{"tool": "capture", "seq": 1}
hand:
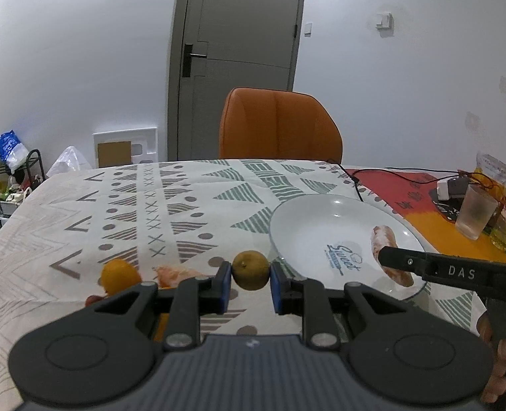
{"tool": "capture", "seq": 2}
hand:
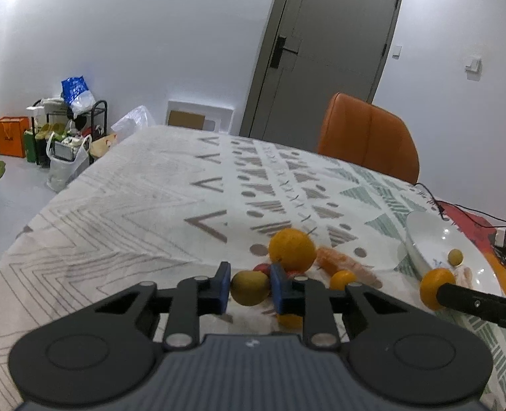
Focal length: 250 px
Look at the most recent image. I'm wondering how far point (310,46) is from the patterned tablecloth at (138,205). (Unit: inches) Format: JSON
{"result_in": 64}

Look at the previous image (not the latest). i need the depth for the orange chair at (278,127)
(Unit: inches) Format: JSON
{"result_in": 33}

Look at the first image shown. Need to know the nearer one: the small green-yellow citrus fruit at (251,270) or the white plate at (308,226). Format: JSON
{"result": "small green-yellow citrus fruit"}

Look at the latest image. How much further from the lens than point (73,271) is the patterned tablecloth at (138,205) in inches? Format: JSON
{"result_in": 3}

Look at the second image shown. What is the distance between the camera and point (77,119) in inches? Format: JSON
{"result_in": 53}

